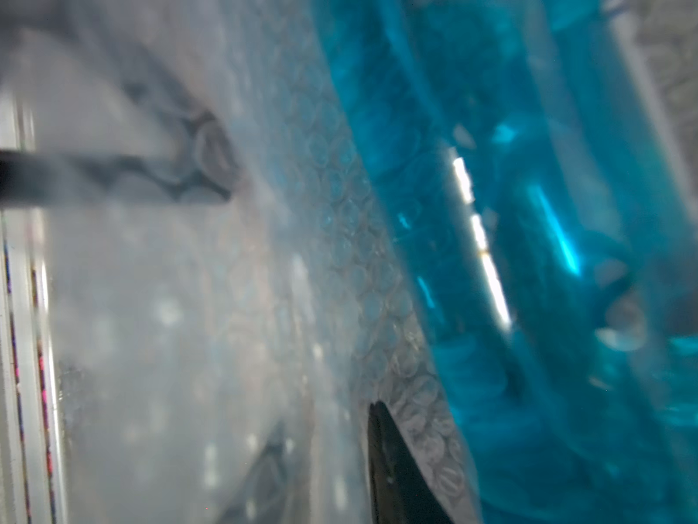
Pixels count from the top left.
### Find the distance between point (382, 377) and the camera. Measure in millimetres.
112 mm

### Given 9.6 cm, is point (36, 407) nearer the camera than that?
no

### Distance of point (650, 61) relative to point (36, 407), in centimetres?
31.7 cm

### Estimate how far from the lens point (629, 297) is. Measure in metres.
0.080 m

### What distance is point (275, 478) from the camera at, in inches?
2.5 in

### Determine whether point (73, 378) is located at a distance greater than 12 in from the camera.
no

